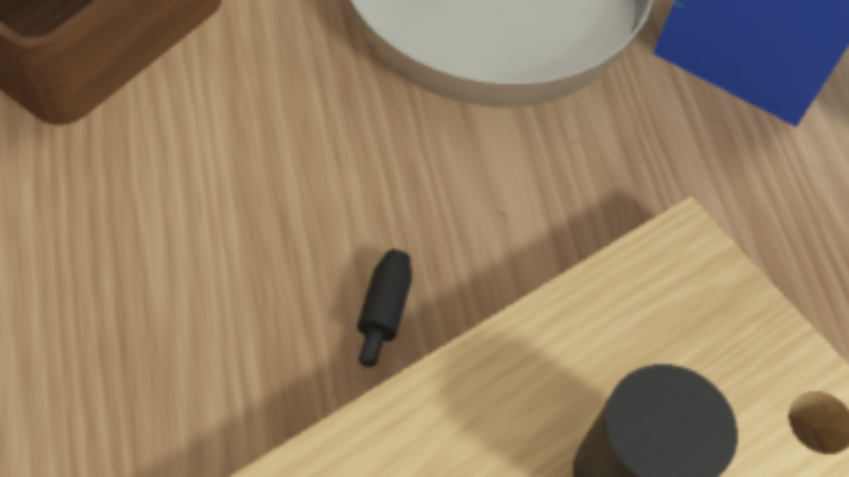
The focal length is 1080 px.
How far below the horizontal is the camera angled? About 59°
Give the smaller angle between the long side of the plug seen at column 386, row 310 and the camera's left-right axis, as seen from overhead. About 76°
